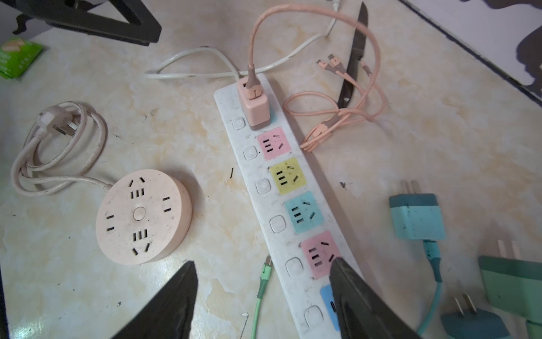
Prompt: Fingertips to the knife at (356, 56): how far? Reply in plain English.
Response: I'd put it at 32.4 centimetres.

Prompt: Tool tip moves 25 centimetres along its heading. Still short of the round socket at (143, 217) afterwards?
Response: No

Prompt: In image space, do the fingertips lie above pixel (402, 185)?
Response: No.

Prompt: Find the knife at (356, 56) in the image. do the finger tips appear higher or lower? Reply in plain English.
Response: The finger tips are lower in the image.

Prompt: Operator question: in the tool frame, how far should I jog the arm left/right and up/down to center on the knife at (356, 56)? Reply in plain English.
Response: The alignment correction needed for the knife at (356, 56) in the gripper frame is 14.2 centimetres to the right and 9.5 centimetres up.

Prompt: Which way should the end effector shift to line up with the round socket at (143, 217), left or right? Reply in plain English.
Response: left

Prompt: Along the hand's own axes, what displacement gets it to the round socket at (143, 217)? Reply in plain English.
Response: It's 13.9 centimetres to the left, 6.1 centimetres down and 10.4 centimetres forward.

